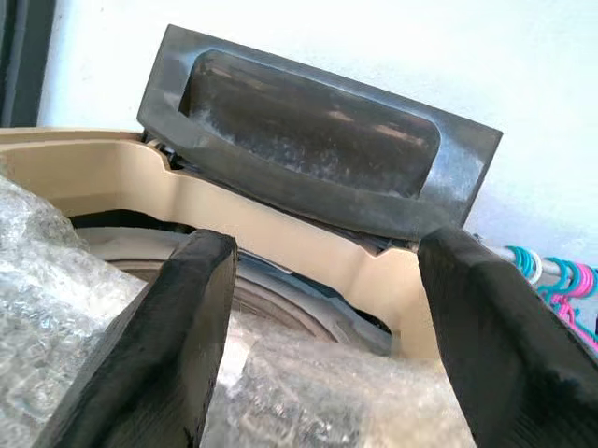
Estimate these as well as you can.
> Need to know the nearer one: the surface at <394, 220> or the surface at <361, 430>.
The surface at <361, 430>, I think.
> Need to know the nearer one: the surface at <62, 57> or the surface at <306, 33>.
The surface at <306, 33>, I think.
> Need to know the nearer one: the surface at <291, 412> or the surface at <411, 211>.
The surface at <291, 412>, I think.
